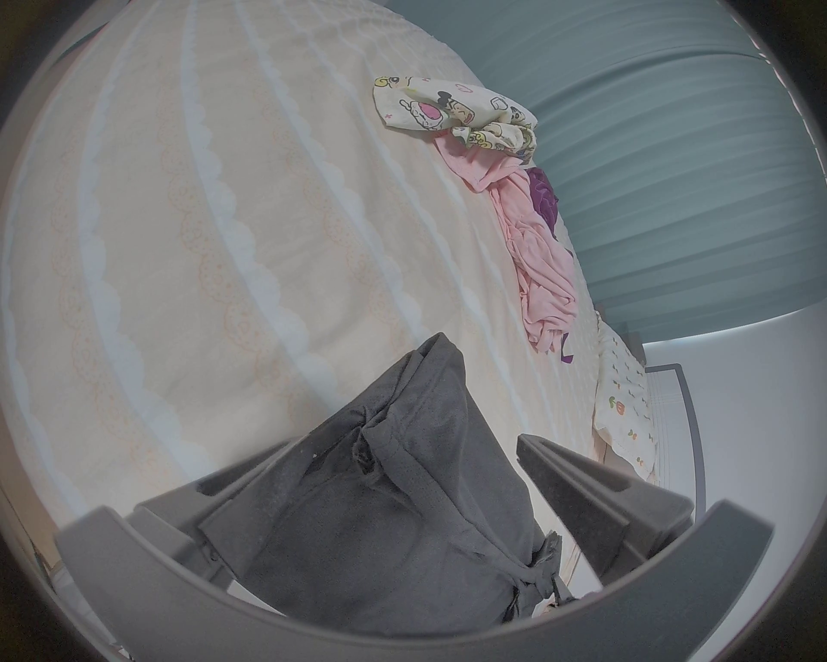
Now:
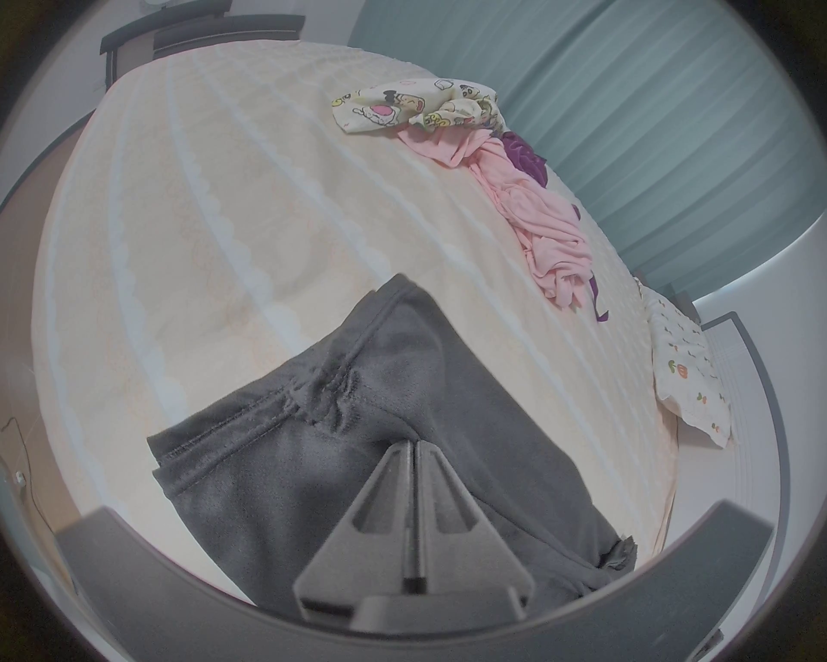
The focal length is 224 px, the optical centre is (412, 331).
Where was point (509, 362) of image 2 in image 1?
[495, 406]
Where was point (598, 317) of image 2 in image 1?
[563, 357]
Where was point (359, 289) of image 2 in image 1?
[393, 342]
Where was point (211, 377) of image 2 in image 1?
[245, 442]
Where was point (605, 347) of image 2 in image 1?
[562, 383]
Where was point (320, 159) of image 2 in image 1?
[359, 159]
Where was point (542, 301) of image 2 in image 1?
[526, 345]
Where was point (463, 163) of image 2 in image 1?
[487, 188]
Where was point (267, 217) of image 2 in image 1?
[298, 235]
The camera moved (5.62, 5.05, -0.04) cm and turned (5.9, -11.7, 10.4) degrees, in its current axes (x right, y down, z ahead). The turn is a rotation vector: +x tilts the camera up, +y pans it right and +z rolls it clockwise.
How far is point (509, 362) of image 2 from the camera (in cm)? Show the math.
Same point in image 1: (495, 406)
Lens distortion: small
Corrected for the turn = (495, 406) rotated by (-5.9, 11.7, -10.4) degrees = (574, 419)
Parallax in x = 574 - 509 = 65 px
Pixels from centre = 574 - 412 = 162 px
Depth = (focal length * move right - pixels from centre * move ahead) / parallax = (224 * 5.62 - 162 * (-0.04)) / 65 = (1258.88 - (-6.48)) / 65 = 1265.36 / 65 = 19.5 cm
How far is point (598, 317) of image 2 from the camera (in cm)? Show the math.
Same point in image 1: (563, 357)
Lens distortion: too large to triangulate
Estimated depth: about 32.1 cm
